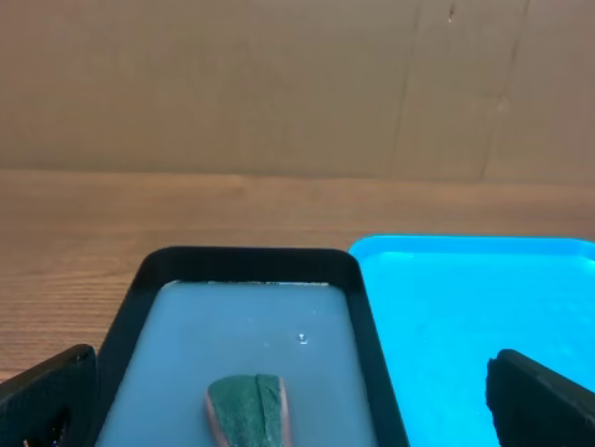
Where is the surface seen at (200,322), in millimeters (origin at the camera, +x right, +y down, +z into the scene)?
(-80, 81, 331)

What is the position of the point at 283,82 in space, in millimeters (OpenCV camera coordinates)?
(-20, -197, 563)

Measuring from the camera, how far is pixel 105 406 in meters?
0.256

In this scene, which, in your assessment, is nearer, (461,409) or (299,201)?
(461,409)

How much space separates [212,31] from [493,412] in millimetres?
550

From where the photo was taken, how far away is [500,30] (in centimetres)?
53.5

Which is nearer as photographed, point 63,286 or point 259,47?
point 63,286

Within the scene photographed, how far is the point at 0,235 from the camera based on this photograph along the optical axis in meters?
0.443

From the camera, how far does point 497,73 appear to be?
1.846 ft

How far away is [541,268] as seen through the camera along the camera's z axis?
0.426 meters

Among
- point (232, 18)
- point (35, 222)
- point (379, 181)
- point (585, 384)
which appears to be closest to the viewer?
point (585, 384)

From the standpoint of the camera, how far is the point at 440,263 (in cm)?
42.5

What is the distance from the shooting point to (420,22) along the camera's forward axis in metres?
0.528

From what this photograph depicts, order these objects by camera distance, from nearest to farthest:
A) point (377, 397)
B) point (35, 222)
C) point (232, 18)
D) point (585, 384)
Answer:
1. point (377, 397)
2. point (585, 384)
3. point (35, 222)
4. point (232, 18)

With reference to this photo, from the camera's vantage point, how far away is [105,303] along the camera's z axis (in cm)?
35.4

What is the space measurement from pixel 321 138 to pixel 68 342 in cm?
42.3

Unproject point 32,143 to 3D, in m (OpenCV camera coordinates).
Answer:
(-0.399, -0.120, 0.600)

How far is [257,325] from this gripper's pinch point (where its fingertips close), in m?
0.242

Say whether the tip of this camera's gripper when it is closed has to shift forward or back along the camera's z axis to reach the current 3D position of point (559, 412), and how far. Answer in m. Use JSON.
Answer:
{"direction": "back", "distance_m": 0.024}

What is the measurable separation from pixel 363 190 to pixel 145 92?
0.340 m

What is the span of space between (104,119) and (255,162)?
22.7cm

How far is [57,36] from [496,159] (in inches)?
25.72

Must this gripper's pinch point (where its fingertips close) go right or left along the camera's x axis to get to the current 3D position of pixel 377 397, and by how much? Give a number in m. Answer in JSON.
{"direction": "right", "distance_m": 0.053}

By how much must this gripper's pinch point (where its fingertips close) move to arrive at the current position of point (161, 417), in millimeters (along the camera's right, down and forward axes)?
(-86, 90, 161)

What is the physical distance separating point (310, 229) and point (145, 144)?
29.9 centimetres

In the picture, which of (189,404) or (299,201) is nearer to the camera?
(189,404)

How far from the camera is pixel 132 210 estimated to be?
50.5cm
